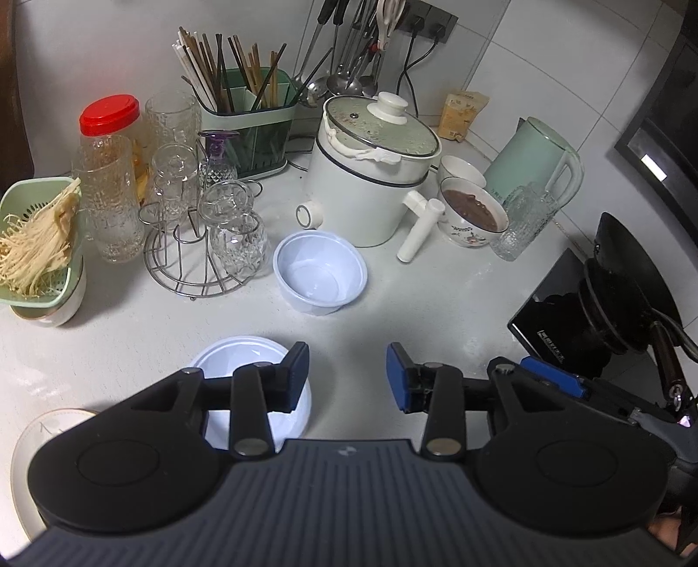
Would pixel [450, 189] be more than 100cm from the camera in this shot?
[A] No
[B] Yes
A
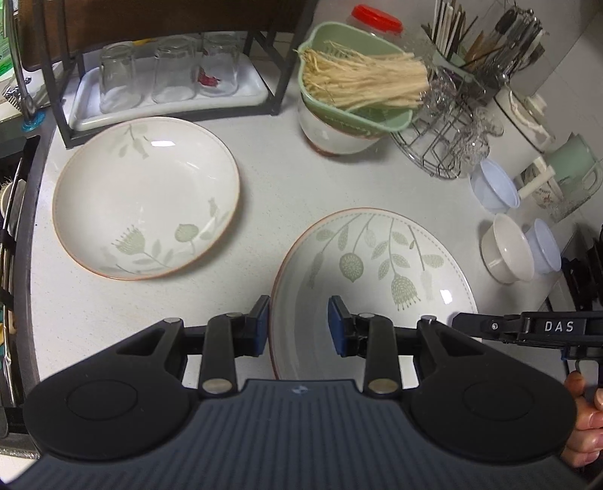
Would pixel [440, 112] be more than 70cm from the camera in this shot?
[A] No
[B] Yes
A
